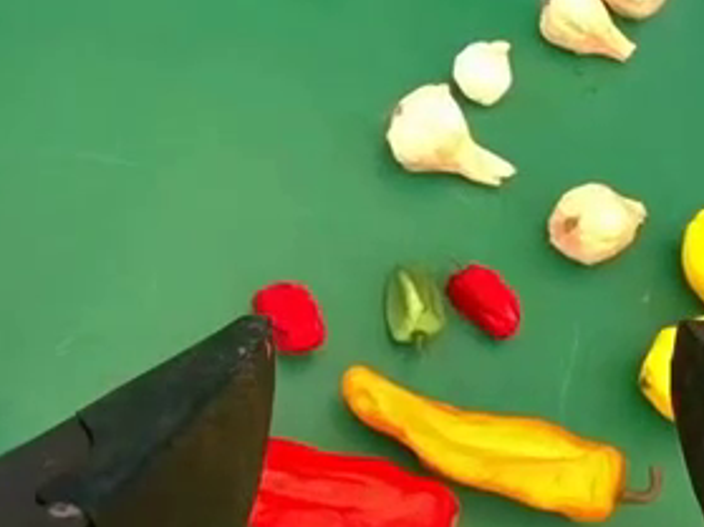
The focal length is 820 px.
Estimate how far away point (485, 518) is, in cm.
34.4
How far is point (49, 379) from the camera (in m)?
0.327
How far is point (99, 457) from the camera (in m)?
0.069
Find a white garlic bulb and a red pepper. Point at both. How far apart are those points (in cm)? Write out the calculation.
White garlic bulb: at (576, 21), depth ≈ 49.0 cm
Red pepper: at (485, 301), depth ≈ 38.1 cm
Offset across the image ≈ 16.8 cm
Depth offset = 49.0 - 38.1 = 10.9 cm
Straight-line distance = √(offset across the image² + depth offset²) = √(16.8² + 10.9²) = 20.0 cm
